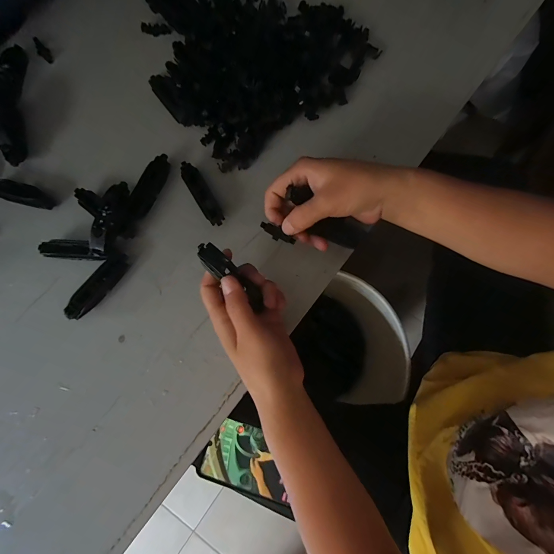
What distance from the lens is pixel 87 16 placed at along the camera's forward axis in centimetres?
38.8

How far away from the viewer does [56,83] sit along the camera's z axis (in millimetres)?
374

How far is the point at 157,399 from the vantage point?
299 millimetres

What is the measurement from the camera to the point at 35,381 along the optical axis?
301 mm

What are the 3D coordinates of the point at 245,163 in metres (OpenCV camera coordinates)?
(-0.037, -0.133, 0.345)

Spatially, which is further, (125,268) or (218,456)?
(218,456)

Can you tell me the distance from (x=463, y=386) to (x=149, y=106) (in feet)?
1.733

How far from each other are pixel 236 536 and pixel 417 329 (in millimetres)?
768

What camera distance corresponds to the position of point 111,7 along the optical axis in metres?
0.392

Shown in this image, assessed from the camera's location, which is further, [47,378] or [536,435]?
[47,378]

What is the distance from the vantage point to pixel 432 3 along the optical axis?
15.35 inches

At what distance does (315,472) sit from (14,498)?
11.30 inches

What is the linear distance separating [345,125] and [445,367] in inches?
14.25

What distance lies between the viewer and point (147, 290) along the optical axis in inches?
12.56

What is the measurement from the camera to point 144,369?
30.6cm

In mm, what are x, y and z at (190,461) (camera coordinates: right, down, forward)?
(-84, 179, 288)

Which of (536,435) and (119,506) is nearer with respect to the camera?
(536,435)

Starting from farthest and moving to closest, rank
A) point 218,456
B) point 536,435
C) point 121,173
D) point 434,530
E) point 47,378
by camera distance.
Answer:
1. point 218,456
2. point 121,173
3. point 47,378
4. point 434,530
5. point 536,435

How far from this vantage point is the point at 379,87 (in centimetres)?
36.4

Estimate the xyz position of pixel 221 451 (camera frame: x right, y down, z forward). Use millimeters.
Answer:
(-72, 228, 386)

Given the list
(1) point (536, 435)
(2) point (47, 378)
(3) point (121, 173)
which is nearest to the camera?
(1) point (536, 435)

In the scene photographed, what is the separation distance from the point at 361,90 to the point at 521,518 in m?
0.428

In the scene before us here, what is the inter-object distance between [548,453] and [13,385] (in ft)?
1.553
